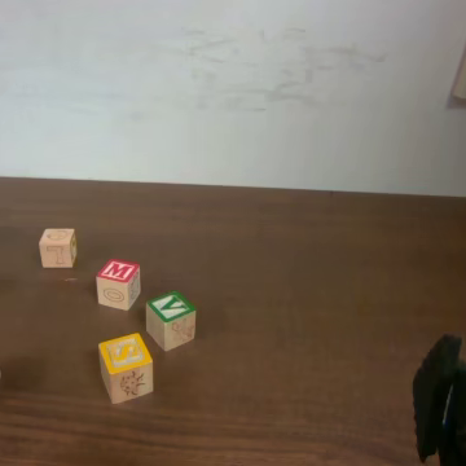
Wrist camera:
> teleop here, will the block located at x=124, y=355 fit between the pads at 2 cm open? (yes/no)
No
